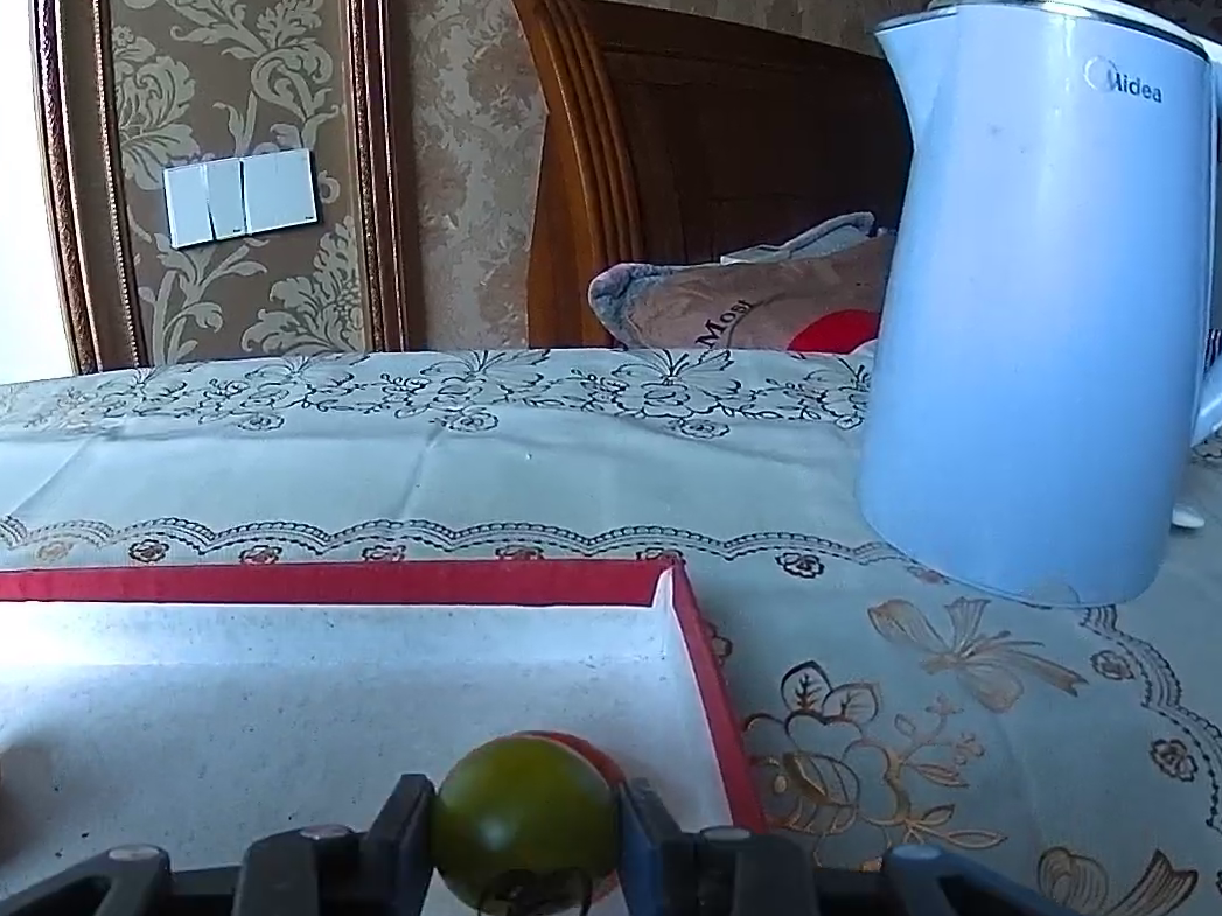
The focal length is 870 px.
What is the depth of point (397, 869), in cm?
10.2
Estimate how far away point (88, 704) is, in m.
0.254
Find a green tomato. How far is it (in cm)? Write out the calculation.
Pixel: (522, 836)
Edge pixels: (466, 903), (588, 760)
Span in pixels = sqrt((588 - 466)^2 + (903 - 760)^2) = 188 px
Physical span: about 3.0 cm
Depth = focal length * physical span / span in pixels = 870 * 3.0 / 188 = 13.9 cm
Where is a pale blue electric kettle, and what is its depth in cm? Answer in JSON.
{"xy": [1040, 393], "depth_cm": 27.4}
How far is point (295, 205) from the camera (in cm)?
91.0
